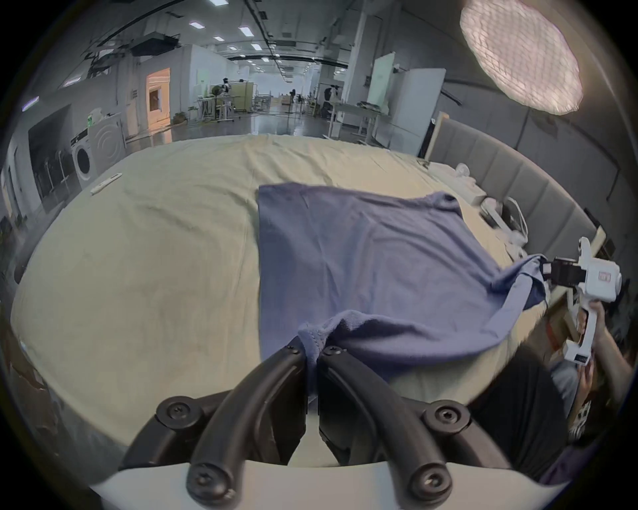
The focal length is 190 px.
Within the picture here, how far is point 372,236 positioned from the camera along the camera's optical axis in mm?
325

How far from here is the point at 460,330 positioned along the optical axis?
210 mm

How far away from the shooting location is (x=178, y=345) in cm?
14.7

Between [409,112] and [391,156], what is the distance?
2634 mm

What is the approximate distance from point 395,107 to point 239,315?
164.11 inches

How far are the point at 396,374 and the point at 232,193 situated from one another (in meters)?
0.419

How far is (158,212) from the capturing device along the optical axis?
11.17 inches

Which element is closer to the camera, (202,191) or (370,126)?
(202,191)

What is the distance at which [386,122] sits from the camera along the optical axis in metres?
3.114

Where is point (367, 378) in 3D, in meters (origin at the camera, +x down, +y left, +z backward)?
(0.049, -0.019, -0.064)

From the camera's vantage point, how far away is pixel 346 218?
349 mm

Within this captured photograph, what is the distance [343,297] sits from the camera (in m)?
0.226

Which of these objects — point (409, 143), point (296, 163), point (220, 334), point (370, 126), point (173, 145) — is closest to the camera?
point (220, 334)

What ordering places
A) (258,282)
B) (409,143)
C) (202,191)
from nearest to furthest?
(258,282) < (202,191) < (409,143)

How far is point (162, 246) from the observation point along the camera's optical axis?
9.09 inches

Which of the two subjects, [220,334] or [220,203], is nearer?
[220,334]

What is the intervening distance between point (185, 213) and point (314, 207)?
250mm

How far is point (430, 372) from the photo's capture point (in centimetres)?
17.0

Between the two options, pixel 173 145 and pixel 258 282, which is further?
pixel 173 145

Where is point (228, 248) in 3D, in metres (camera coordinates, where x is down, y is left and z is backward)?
(-0.011, 0.132, -0.253)

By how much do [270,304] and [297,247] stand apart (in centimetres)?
9.8

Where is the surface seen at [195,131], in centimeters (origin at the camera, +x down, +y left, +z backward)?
(-282.5, 281.8, -307.2)

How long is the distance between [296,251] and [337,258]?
0.060 m
